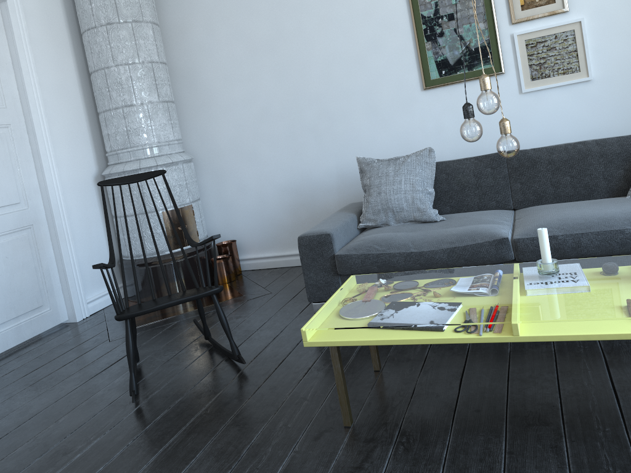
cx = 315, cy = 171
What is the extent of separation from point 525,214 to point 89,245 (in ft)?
10.4

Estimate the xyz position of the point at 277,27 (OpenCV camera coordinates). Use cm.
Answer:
(-30, -114, 426)

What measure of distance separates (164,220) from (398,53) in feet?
7.13

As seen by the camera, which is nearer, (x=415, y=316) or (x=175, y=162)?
(x=175, y=162)

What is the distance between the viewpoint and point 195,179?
448cm

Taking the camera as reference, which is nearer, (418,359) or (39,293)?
(418,359)

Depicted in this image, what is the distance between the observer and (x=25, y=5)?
398cm

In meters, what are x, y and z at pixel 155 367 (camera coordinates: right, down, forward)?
(-0.83, 1.02, 2.83)

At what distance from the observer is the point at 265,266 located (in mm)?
4561

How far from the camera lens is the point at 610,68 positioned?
11.5 ft

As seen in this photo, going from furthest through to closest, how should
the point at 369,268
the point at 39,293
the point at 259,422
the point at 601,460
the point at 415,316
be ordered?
the point at 415,316 > the point at 39,293 > the point at 369,268 > the point at 259,422 > the point at 601,460

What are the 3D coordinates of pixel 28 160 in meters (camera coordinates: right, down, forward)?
(-2.05, -0.08, 3.88)

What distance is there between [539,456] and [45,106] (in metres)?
3.83

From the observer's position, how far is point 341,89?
13.6 feet

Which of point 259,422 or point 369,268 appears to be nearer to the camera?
point 259,422

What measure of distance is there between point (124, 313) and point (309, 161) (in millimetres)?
2119

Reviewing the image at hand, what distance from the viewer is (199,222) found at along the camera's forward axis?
4.42 meters

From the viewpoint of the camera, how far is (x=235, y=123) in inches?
177

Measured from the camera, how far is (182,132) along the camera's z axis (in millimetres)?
4701

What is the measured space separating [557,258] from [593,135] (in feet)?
4.29

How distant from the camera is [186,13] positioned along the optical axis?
14.9 feet

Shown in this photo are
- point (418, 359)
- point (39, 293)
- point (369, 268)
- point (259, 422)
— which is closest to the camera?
point (259, 422)

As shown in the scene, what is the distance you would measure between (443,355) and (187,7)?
347 centimetres
